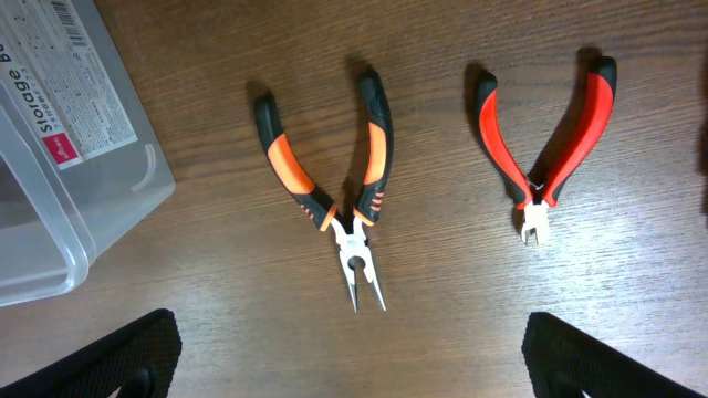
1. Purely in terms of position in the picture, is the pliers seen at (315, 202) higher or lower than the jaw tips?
Higher.
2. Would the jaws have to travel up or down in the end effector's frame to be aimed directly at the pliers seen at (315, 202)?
Down.
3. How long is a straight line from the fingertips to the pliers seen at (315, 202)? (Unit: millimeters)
135 mm.
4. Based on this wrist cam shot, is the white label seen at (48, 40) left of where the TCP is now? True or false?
True.
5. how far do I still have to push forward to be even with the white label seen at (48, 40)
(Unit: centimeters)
11.4 cm.
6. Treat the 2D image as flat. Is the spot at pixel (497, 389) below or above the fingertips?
Below.
